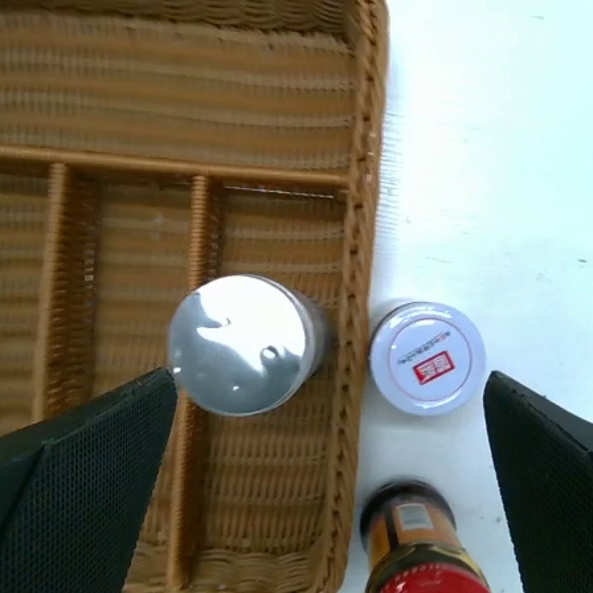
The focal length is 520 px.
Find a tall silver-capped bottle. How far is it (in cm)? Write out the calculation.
Position in the image: (244, 343)
Opposite edges: (173, 314), (307, 377)
Span in pixels = √((307 - 173)² + (377 - 314)²) = 148 px
Physical span ≈ 6.0 cm
Depth = focal length × physical span / span in pixels = 520 × 6.0 / 148 = 21.1 cm
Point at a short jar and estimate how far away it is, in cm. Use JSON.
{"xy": [425, 356], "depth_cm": 27.4}
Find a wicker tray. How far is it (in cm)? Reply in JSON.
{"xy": [369, 199], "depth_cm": 30.0}
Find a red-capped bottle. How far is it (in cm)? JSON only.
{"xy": [428, 584], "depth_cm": 23.9}
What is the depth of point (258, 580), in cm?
33.4
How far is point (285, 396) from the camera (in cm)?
21.1
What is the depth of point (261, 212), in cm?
35.7
